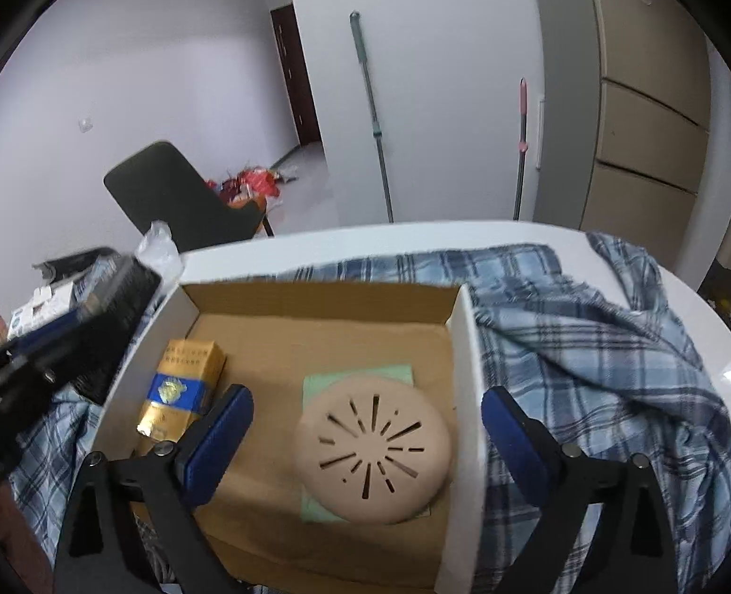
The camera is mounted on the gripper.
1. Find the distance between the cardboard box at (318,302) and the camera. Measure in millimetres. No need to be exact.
The depth of the cardboard box at (318,302) is 213 millimetres.
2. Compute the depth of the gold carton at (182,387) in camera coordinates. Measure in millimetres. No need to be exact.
The gold carton at (182,387) sits 172 millimetres from the camera.
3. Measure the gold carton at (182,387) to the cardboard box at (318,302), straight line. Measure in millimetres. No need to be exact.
A string stretched from the gold carton at (182,387) to the cardboard box at (318,302) would measure 123 millimetres.
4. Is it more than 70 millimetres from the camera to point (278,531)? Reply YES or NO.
YES
